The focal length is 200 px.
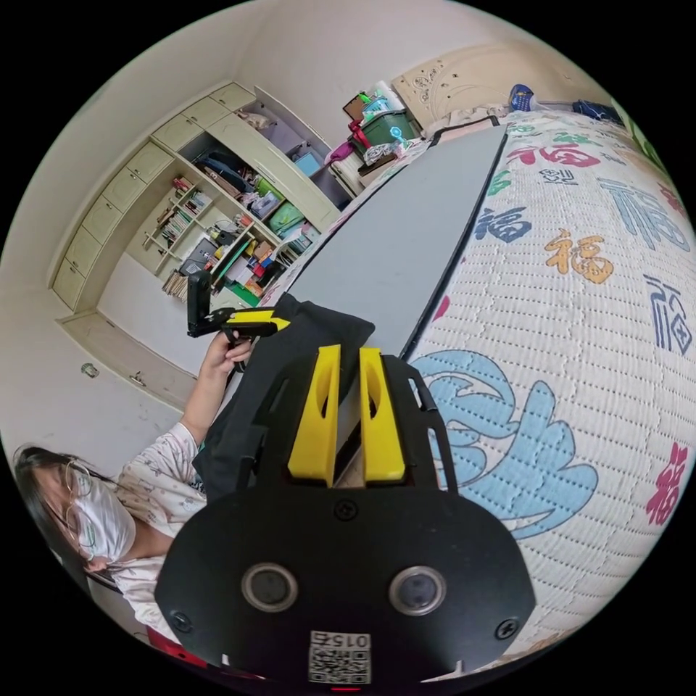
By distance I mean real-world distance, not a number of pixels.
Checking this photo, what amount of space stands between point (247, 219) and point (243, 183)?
23.51 inches

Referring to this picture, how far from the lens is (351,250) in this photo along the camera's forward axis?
46.7cm

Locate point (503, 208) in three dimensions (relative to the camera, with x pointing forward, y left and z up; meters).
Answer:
(0.208, -0.236, 0.217)

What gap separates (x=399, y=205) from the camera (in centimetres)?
45.1

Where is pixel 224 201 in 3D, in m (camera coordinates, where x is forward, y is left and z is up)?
(2.122, 1.773, 2.157)

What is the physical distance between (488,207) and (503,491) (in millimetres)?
373

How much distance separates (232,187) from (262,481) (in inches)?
135.12

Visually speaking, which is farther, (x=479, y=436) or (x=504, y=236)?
(x=504, y=236)

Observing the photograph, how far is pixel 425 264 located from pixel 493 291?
107 millimetres

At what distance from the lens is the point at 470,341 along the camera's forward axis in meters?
0.17

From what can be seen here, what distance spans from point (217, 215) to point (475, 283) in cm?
377.8

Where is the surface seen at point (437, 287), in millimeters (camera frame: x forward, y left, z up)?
(217, -104, 75)

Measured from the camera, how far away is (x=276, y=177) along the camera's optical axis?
2.15m

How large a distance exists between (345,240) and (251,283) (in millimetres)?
2867

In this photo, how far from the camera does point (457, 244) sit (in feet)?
0.75

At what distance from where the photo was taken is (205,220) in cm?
235.3

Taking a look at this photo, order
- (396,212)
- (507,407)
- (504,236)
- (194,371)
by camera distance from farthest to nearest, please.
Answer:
(194,371) → (396,212) → (504,236) → (507,407)

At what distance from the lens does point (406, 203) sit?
1.411 ft

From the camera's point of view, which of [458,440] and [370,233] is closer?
[458,440]

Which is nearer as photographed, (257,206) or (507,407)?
(507,407)

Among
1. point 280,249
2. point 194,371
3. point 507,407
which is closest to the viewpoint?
point 507,407

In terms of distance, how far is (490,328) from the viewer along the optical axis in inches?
6.29

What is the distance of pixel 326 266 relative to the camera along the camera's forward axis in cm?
52.7
